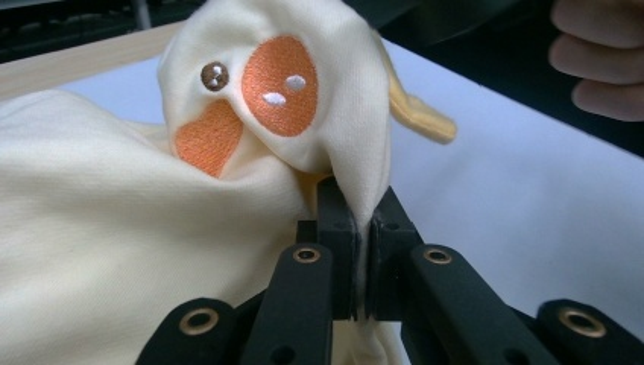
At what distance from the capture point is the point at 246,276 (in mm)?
138

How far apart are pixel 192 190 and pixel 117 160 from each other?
29mm

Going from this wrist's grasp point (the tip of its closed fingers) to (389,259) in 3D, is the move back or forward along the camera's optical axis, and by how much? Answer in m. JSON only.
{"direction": "back", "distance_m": 0.034}

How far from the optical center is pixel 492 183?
0.906 feet

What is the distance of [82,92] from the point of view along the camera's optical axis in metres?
0.273

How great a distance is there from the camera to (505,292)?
208 mm

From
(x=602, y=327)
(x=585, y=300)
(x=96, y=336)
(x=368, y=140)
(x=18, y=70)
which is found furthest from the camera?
(x=18, y=70)

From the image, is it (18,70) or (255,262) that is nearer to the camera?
(255,262)

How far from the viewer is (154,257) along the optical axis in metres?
0.131

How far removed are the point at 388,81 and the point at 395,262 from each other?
4.9cm

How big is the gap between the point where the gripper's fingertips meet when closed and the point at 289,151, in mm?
27

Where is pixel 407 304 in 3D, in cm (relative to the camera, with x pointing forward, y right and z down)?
(7.5, 1.9, 2.8)

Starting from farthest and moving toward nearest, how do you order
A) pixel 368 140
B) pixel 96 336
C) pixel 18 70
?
1. pixel 18 70
2. pixel 96 336
3. pixel 368 140

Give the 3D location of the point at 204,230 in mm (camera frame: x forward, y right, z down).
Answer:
(130, -46, 19)

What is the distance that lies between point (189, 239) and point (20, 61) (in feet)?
1.102

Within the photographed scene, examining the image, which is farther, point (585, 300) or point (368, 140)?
point (585, 300)

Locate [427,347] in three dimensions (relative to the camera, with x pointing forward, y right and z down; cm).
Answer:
(6.5, 2.1, 3.3)

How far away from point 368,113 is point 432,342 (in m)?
0.055

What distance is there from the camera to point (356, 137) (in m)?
0.088

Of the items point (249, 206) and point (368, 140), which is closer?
point (368, 140)

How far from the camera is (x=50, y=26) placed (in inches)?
59.96

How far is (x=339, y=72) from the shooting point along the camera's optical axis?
0.091 m

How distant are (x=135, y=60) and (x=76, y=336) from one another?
1.058 feet

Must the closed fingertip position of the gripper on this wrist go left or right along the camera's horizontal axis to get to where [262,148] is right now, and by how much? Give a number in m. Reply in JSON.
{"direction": "left", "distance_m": 0.032}

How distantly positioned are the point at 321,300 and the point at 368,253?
0.101 feet

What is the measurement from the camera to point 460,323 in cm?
5.3

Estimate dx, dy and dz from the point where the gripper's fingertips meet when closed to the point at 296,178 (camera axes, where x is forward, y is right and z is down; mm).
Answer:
(7, -19, -9)
